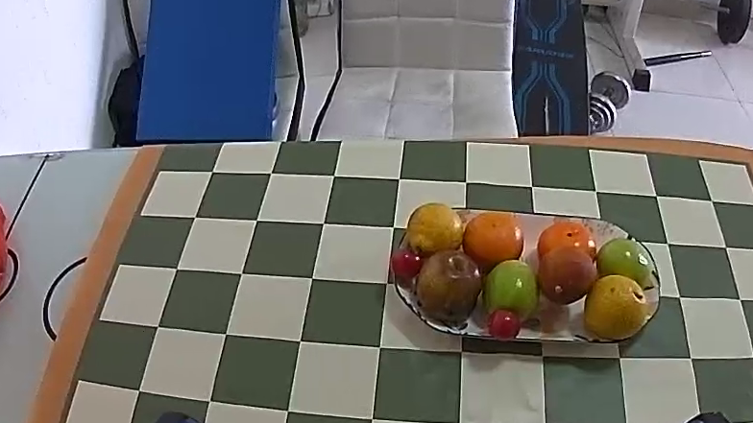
Which vertical edge of the frame is not the closest one to the oval plate near (x=546, y=328), right or left?
left
Which is safer from a crop that removes the top part of the photo, the brownish-red fruit near (x=568, y=272) or the white chair near (x=425, y=17)?
the brownish-red fruit
Suppose the picture is mirrored left-to-right. Is the yellow-orange fruit near (x=617, y=307) then to the right or left of the white chair near (x=425, y=17)?
left
If two balls were rolled at equal speed straight from the camera, one to the white chair near (x=425, y=17) and one to the yellow-orange fruit near (x=617, y=307), which object would be hit first, the yellow-orange fruit near (x=617, y=307) or the white chair near (x=425, y=17)?
the yellow-orange fruit
Would a rightward swipe starting at the dark red apple near (x=445, y=283), as seen by the camera, head toward the brownish-red fruit near (x=568, y=272)?
yes
Would a depth camera at this viewpoint give the white chair near (x=425, y=17) a greater depth reading than the yellow fruit near (x=435, y=226)?
yes
